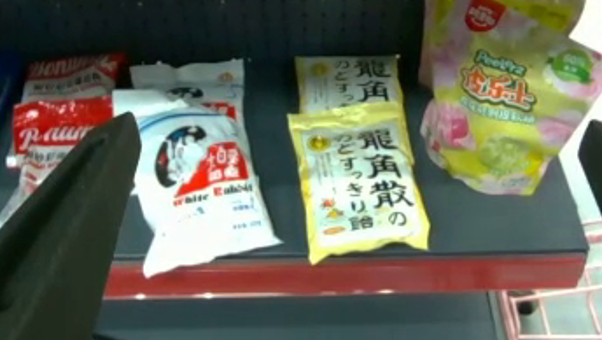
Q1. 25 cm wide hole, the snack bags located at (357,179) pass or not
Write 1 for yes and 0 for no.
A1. 1

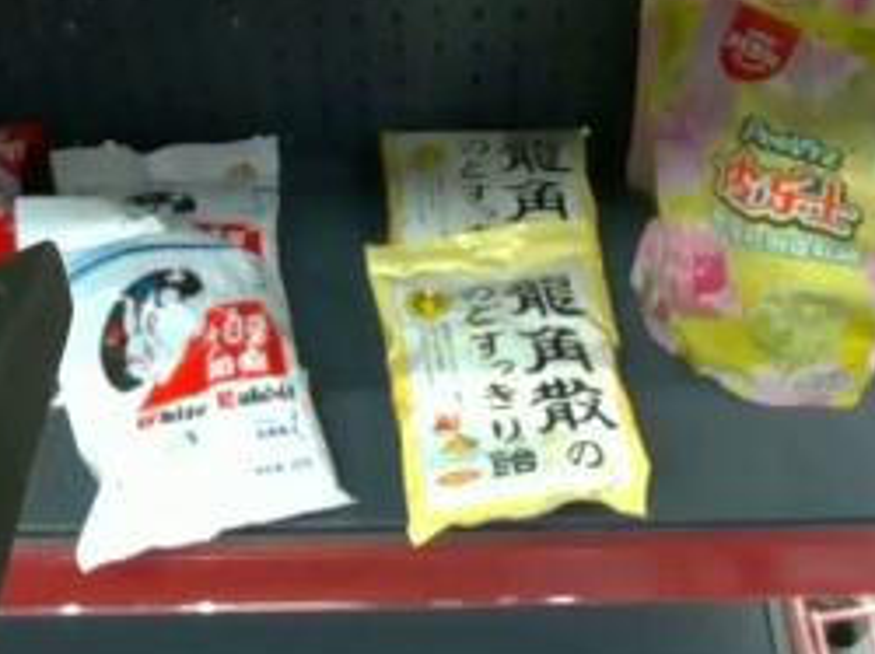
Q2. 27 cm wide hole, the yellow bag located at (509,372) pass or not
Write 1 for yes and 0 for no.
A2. 1

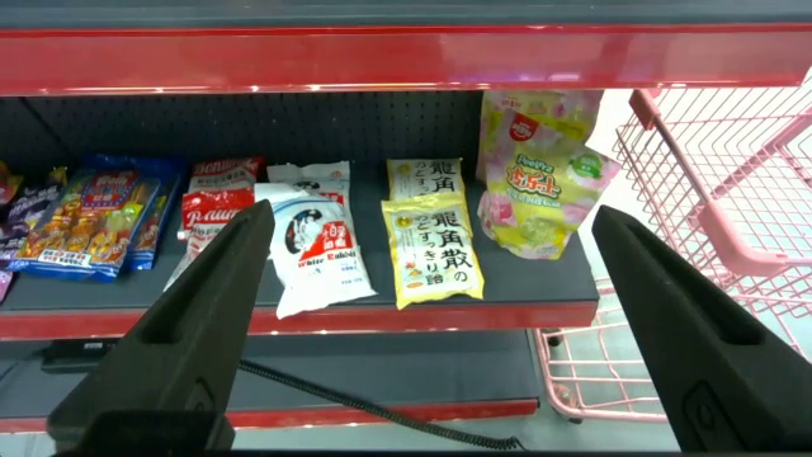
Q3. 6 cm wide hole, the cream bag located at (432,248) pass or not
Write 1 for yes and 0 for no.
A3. 0

